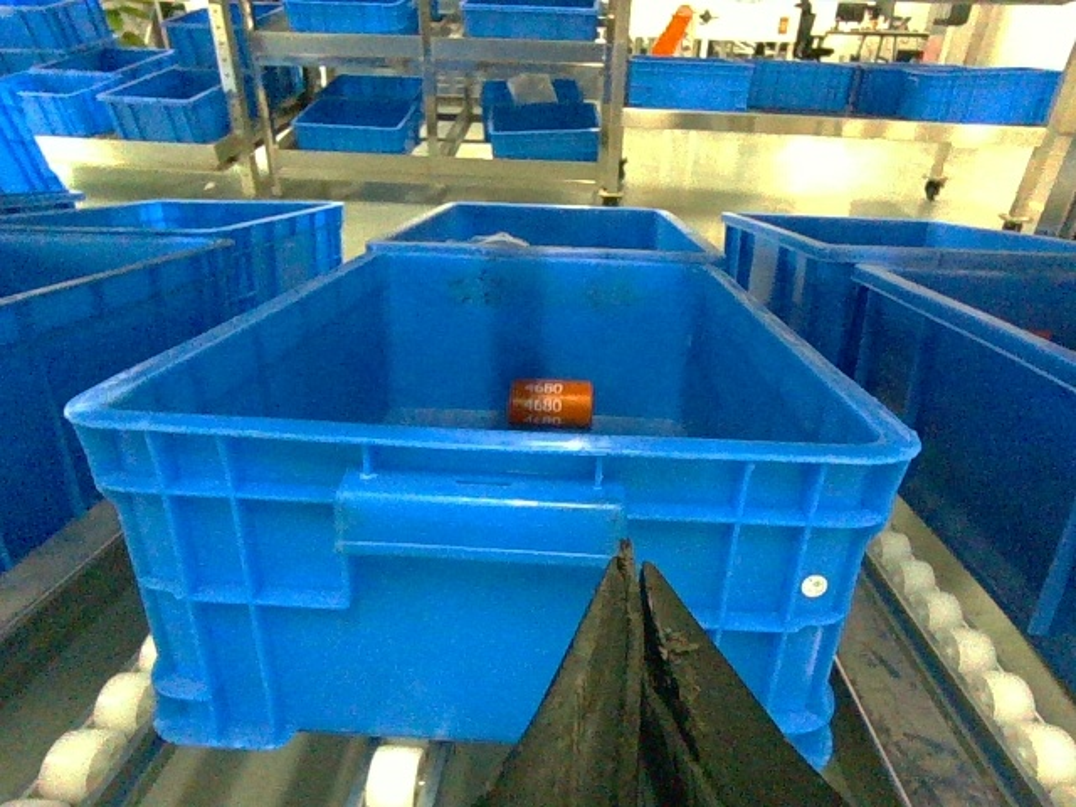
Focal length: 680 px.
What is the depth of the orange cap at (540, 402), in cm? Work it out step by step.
True span ≈ 7.5 cm
Edge pixels: (510, 401), (592, 405)
Span in pixels = √((592 − 510)² + (405 − 401)²) = 82 px
Depth = focal length × true span / span in pixels = 680 × 7.5 / 82 = 62.2 cm
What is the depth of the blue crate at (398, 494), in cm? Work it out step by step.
True span ≈ 29.7 cm
Edge pixels: (115, 502), (899, 481)
Span in pixels = √((899 − 115)² + (502 − 481)²) = 784 px
Depth = focal length × true span / span in pixels = 680 × 29.7 / 784 = 25.8 cm
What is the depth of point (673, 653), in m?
0.077
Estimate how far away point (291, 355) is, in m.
0.434
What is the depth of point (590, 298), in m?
0.638
